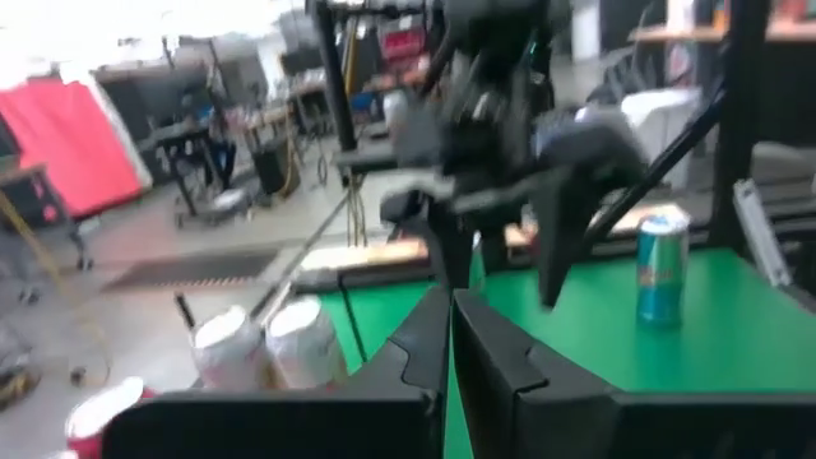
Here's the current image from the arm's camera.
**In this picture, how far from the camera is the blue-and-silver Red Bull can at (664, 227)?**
464 mm.

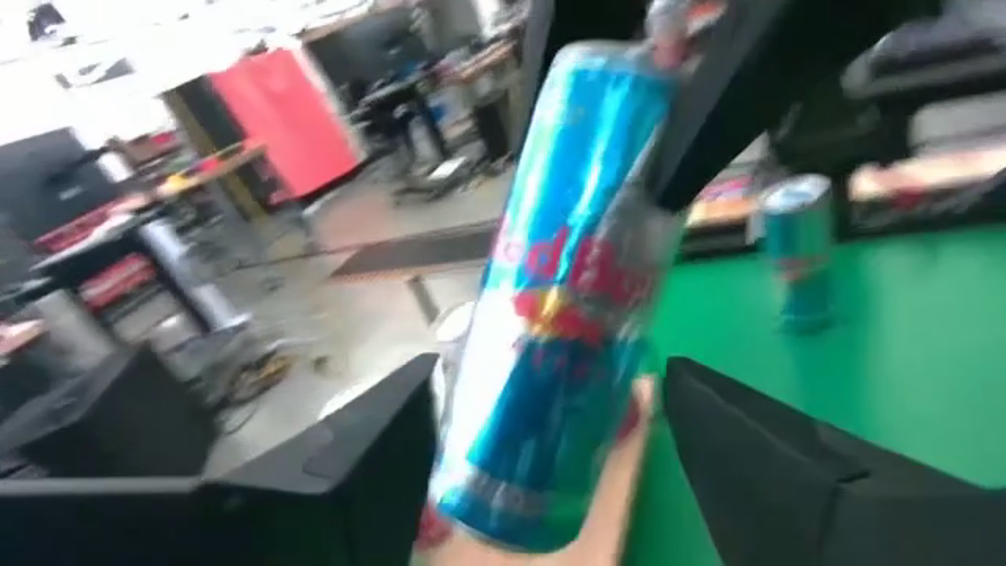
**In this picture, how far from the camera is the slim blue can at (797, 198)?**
426 mm.

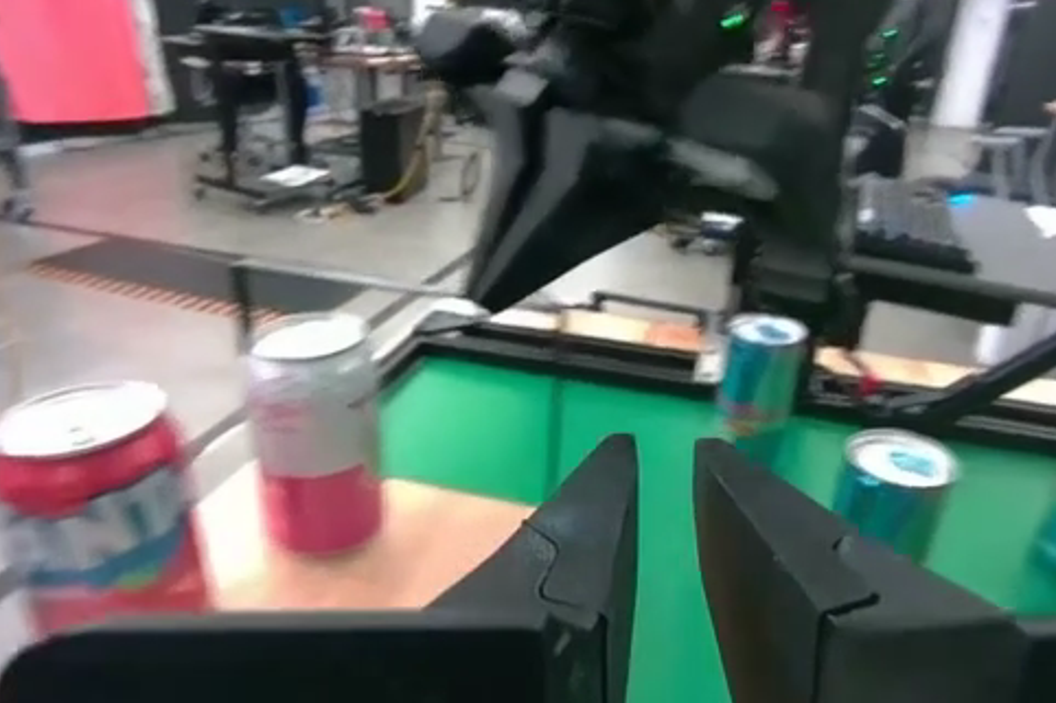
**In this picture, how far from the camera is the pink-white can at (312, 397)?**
348 mm.

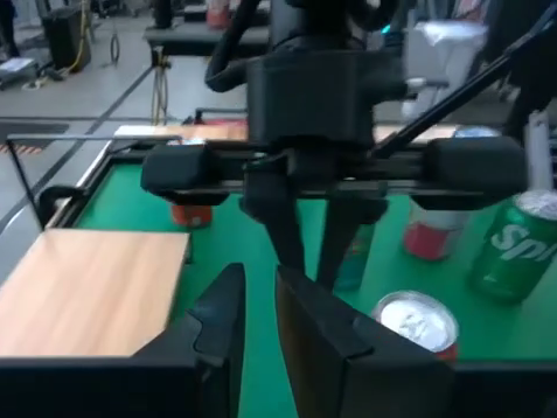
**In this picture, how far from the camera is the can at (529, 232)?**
375 mm.

